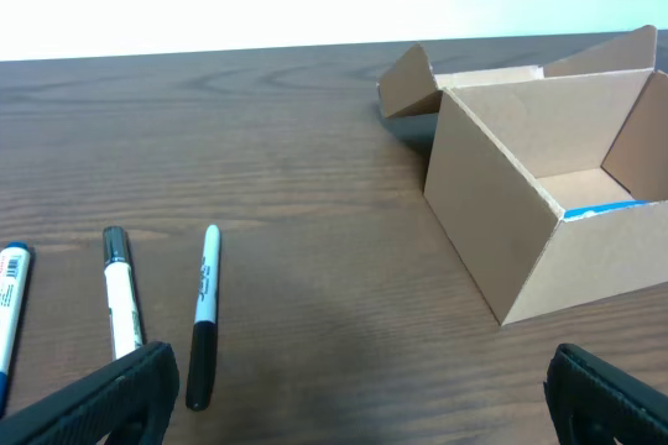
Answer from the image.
Tell me which way, left or right, the TCP should go for the box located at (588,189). -> right
How should I move, left or right, to get my gripper in line with the white marker located at (124,314)? -> left
how far forward along the tool axis is the white marker located at (124,314) relative to the finger tips
Report lengths in metres. -> 0.119 m
How far forward of the tool tip is the box, along the tool axis? Report lengths in metres. -> 0.272 m
